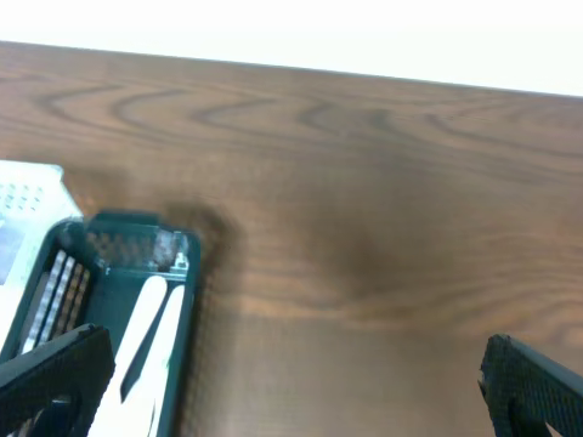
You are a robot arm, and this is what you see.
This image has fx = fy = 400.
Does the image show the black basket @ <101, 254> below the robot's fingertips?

No.

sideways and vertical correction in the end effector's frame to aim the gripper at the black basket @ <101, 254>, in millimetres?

It's 183 millimetres left and 114 millimetres down in the gripper's frame.

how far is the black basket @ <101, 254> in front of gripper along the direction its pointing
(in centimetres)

About 24.8 centimetres along the axis.

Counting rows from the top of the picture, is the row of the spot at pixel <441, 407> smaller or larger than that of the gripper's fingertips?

The row number is larger for the spot at pixel <441, 407>.

